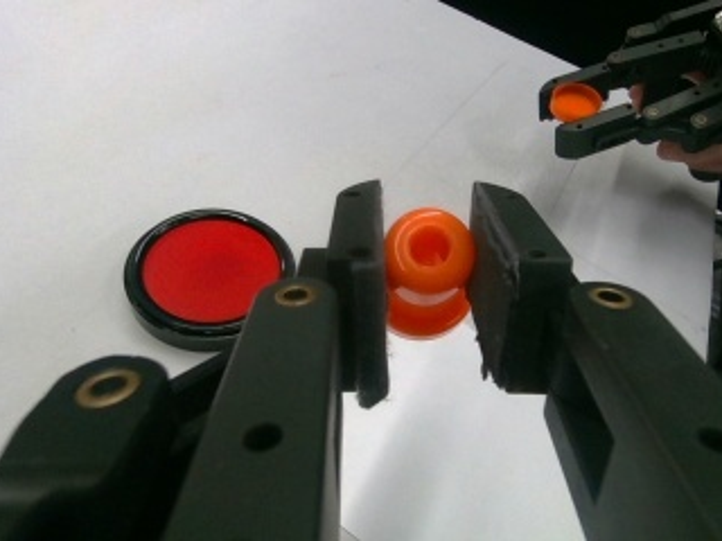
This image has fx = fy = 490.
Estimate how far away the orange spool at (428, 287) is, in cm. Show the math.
True size ≈ 2.9 cm
Opposite edges: (428, 208), (428, 336)
Size in pixels = 336 − 208 = 128 px
Depth = focal length × true size / size in pixels = 490 × 2.9 / 128 = 11.1 cm
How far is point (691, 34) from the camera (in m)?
0.266
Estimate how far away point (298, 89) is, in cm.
32.4
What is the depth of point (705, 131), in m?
0.239
